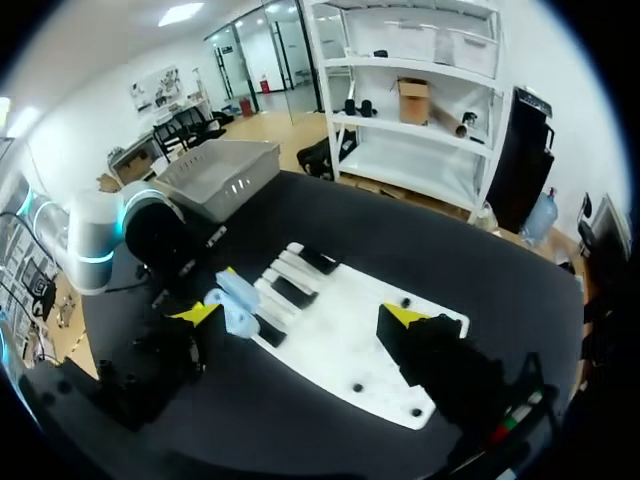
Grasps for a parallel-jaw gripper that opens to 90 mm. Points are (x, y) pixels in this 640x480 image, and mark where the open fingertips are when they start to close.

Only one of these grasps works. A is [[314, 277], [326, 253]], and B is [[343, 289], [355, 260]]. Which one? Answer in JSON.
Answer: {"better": "A", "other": "misses"}

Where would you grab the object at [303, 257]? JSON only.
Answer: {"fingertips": [[312, 277], [324, 251]]}

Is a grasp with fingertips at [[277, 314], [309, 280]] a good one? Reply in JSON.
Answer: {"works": true}

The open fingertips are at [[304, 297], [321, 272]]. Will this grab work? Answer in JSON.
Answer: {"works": false, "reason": "finger_hits_object"}

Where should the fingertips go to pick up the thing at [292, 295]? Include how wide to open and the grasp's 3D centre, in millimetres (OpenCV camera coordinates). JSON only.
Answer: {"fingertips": [[286, 310], [304, 285]], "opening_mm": 43, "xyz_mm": [-16, 84, 268]}

